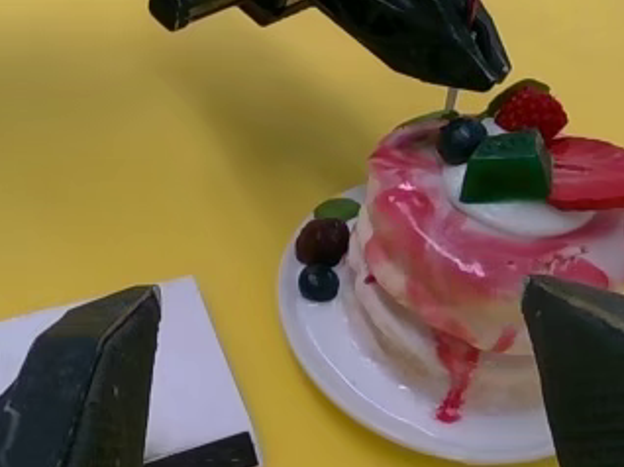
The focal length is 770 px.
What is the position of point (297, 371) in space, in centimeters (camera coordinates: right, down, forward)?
(-0.5, 4.6, 25.8)

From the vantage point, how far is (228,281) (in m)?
0.279

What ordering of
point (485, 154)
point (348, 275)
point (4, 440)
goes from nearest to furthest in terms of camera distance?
point (4, 440), point (485, 154), point (348, 275)

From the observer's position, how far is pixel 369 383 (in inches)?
9.71

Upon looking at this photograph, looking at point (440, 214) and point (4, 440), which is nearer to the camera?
point (4, 440)

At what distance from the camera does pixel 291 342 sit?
0.255 meters

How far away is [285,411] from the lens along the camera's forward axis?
247 millimetres

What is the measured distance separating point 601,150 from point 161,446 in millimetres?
155

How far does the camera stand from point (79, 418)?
0.220 ft

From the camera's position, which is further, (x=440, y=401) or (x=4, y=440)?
(x=440, y=401)

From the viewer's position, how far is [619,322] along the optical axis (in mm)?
82

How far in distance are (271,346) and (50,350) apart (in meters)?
0.190

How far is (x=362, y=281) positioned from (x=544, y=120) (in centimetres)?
7.4

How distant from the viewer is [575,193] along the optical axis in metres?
0.215

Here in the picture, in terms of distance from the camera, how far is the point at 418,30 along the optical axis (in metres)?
0.231

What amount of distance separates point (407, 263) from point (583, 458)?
0.138 m

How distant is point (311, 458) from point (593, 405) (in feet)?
0.537

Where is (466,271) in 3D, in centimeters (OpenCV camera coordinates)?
(4.2, 1.1, 21.3)

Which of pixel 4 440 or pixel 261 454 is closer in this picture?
pixel 4 440

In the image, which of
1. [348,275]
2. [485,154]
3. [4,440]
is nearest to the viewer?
[4,440]

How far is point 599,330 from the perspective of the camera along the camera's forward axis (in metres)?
0.083

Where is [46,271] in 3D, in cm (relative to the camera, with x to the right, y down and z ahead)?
(-9.6, 1.4, 27.3)

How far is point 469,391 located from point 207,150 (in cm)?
15.3
